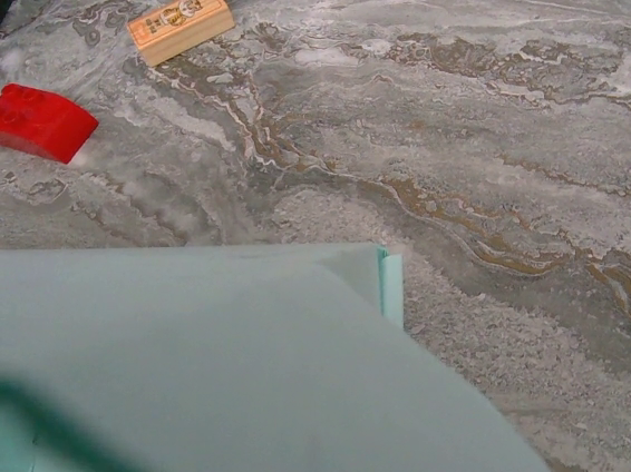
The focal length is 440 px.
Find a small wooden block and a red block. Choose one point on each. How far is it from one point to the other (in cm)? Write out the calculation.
Small wooden block: at (162, 33), depth ≈ 25.9 cm
Red block: at (42, 125), depth ≈ 23.4 cm
Difference in the image plane ≈ 8.3 cm
Depth difference = 25.9 − 23.4 = 2.5 cm
Straight-line distance = √(difference in the image plane² + depth difference²) = √(8.3² + 2.5²) = 8.7 cm
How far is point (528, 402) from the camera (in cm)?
15.9
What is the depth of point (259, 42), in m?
0.27
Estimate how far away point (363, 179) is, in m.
0.21
